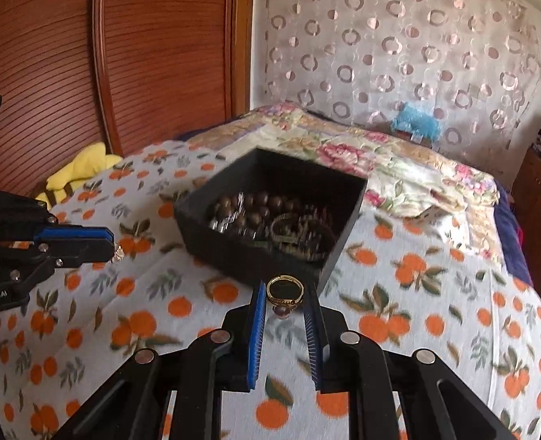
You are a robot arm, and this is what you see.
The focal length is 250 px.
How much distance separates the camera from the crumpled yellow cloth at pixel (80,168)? 51.2 cm
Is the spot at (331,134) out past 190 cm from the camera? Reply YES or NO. NO
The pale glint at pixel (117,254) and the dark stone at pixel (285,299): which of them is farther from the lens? The pale glint
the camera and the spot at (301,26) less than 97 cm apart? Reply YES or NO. NO
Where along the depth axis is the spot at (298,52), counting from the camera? 172.8 cm
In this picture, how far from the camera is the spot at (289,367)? 15.0 cm
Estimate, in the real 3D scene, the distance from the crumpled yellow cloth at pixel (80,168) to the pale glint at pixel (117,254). 57.2 cm
